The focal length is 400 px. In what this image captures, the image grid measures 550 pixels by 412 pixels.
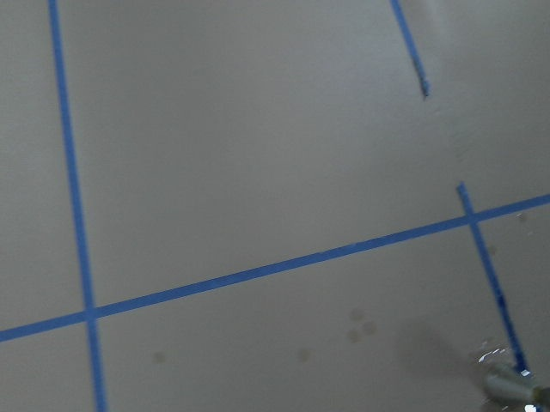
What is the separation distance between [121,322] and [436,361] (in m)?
0.312

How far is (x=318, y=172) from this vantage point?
437mm

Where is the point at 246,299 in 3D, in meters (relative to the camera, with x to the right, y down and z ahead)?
(-0.029, 0.091, 0.401)

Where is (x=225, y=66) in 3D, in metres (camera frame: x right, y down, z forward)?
(-0.058, -0.164, 0.461)

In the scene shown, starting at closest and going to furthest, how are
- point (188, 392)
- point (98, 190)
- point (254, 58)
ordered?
point (188, 392)
point (98, 190)
point (254, 58)

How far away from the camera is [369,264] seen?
16.38 inches

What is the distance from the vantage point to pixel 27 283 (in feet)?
1.285

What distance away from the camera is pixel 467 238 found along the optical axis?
429 millimetres

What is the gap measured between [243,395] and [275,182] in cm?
21.5

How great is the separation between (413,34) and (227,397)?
1.506ft

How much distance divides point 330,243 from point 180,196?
166mm

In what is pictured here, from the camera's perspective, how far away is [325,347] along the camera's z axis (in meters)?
0.394

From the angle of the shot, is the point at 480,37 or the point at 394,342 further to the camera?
the point at 480,37

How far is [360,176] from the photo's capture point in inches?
17.29

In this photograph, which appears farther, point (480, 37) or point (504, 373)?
point (480, 37)

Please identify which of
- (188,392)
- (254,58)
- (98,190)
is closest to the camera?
(188,392)

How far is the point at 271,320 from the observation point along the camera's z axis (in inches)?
15.63

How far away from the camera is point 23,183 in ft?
1.362

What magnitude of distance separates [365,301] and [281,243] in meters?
0.104

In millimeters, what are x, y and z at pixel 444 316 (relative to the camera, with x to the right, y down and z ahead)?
(173, 111, 408)

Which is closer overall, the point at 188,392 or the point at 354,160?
the point at 188,392

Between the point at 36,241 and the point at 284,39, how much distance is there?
35.1 centimetres

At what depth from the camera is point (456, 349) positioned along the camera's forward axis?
1.314 ft
